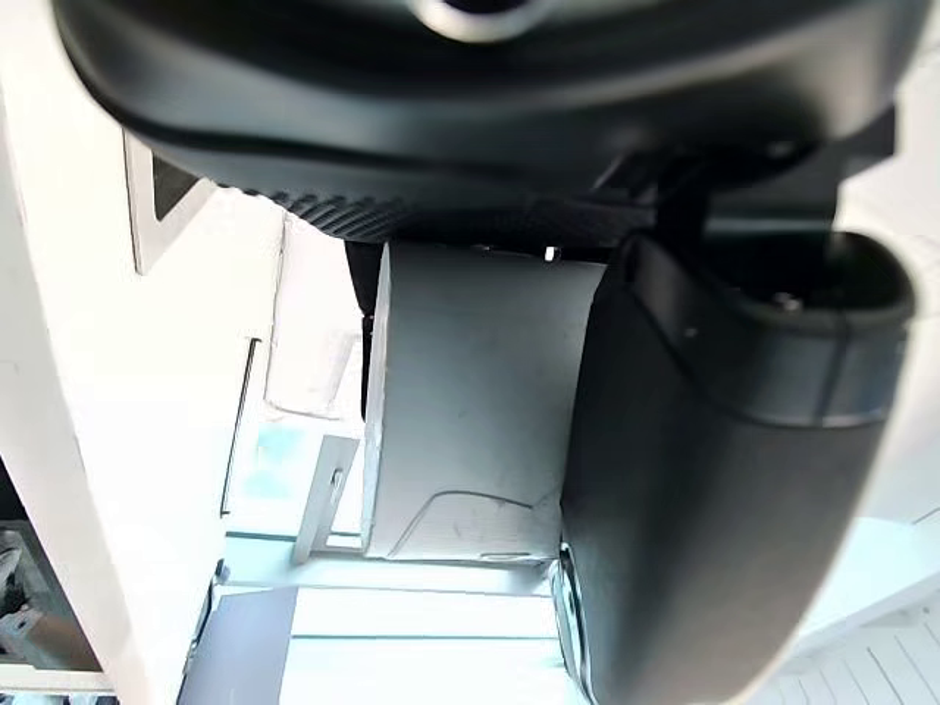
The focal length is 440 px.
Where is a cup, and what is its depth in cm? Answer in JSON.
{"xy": [470, 397], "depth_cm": 7.9}
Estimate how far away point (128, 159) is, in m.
0.20
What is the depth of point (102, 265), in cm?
20.5
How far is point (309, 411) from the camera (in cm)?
101.9
